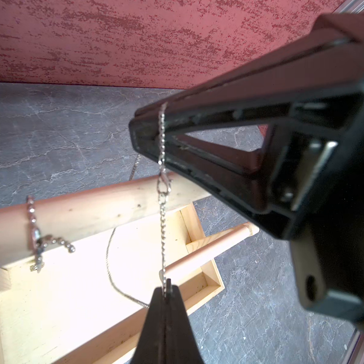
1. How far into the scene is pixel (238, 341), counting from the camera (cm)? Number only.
37.2
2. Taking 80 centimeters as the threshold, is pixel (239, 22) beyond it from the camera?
No
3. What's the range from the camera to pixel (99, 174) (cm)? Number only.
33.9
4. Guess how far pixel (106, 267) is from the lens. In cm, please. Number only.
29.2
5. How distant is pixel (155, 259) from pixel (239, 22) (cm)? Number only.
47.1
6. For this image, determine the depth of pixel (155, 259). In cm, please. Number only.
33.8
